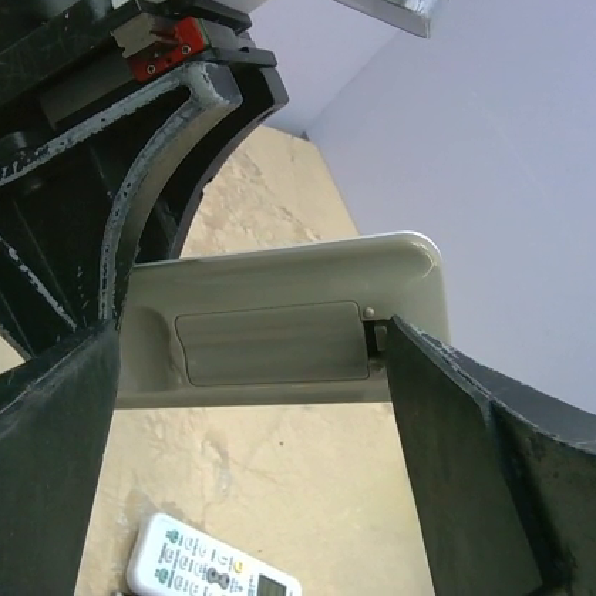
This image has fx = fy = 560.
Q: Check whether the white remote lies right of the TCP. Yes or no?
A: No.
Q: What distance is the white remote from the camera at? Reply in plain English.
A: Looks like 14.2 inches.
